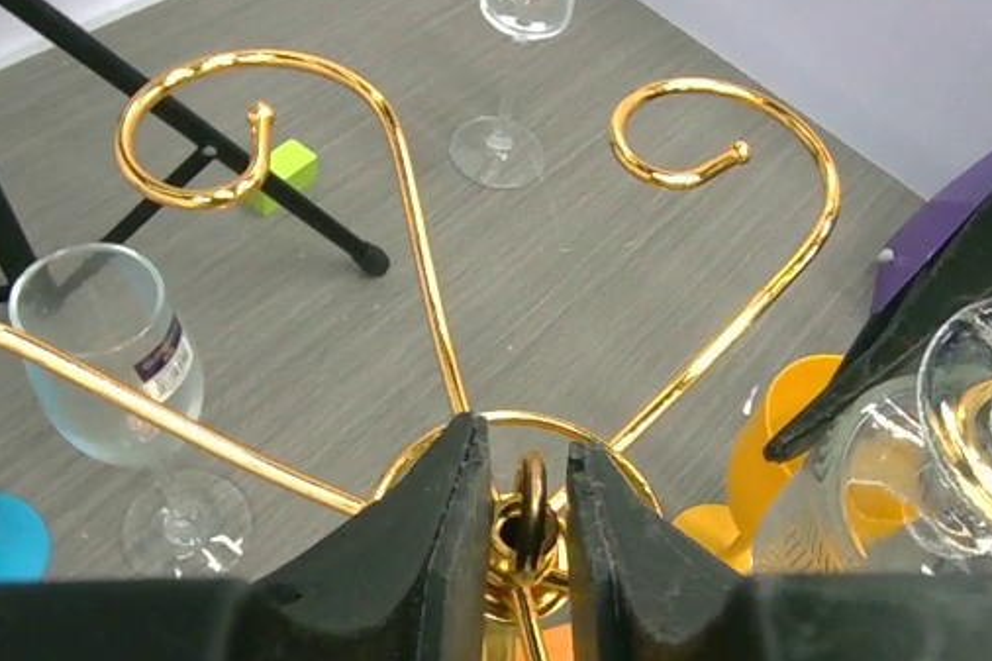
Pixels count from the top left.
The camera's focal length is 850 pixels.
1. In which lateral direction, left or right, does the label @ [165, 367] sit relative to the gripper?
left
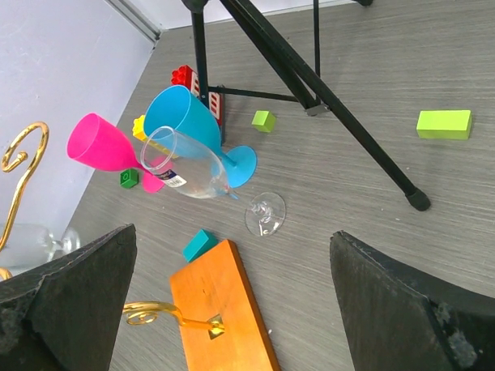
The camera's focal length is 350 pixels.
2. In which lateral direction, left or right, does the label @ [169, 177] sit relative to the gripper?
left
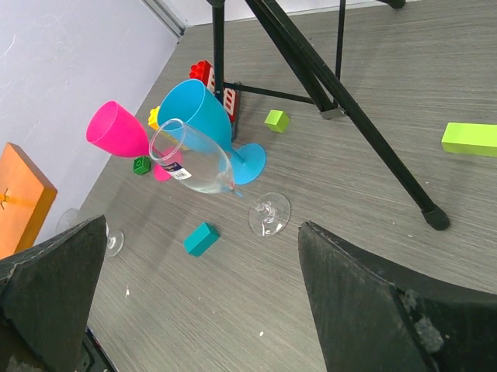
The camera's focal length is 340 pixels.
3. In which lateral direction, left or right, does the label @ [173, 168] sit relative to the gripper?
left
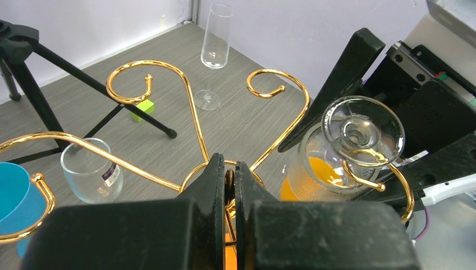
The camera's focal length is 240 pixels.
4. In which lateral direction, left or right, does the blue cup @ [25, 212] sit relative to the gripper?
left
